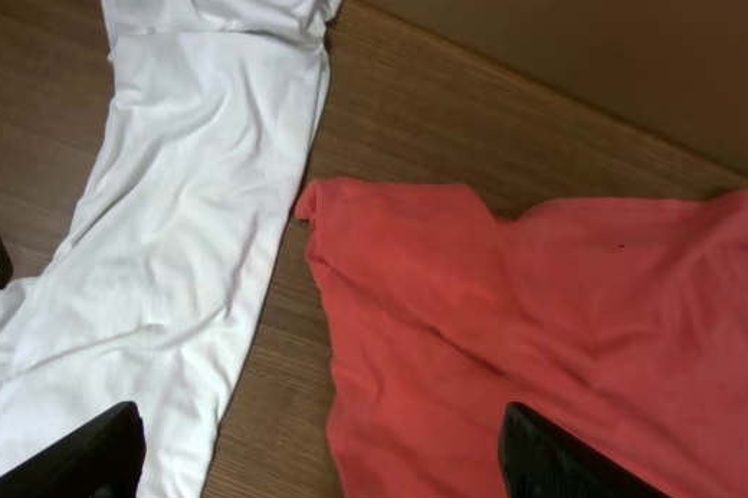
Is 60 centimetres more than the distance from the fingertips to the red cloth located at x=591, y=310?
Yes
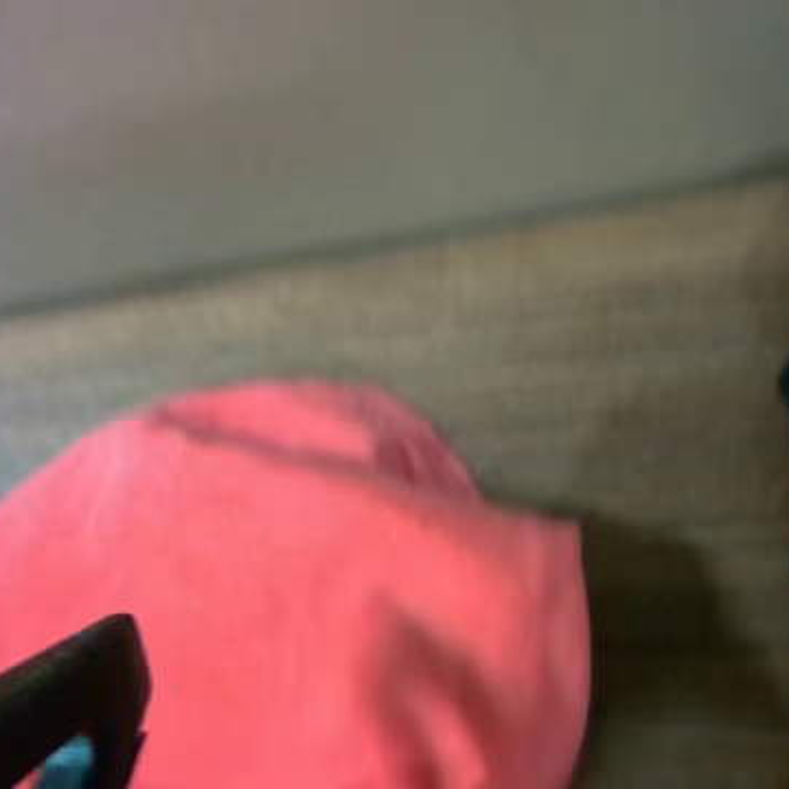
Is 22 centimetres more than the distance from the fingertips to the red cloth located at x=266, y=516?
Yes
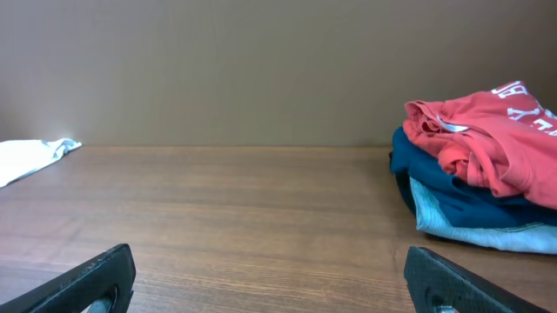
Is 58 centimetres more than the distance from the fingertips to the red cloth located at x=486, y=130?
Yes
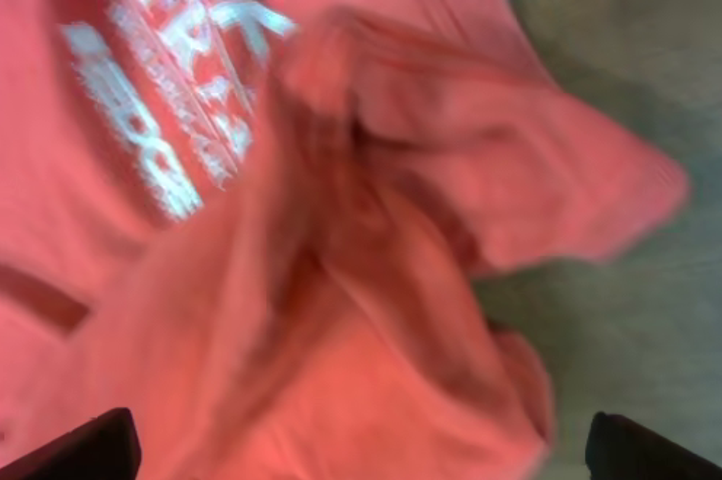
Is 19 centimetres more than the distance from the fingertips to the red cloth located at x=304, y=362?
Yes
